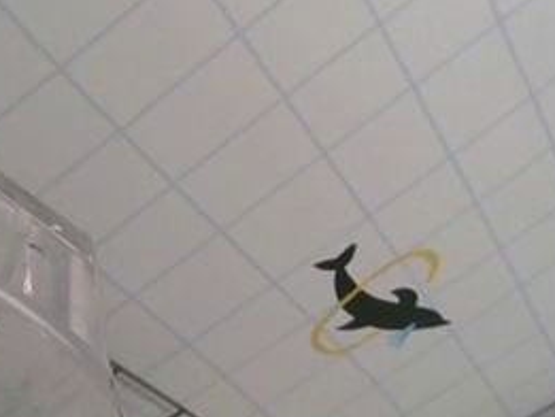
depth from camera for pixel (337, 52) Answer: Its depth is about 553 mm.
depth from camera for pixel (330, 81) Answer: Its depth is about 565 mm.
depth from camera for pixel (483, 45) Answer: Its depth is about 601 mm.
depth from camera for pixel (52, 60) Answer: Its depth is about 472 mm.
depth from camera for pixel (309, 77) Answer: Its depth is about 557 mm.
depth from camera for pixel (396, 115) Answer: Its depth is about 609 mm.
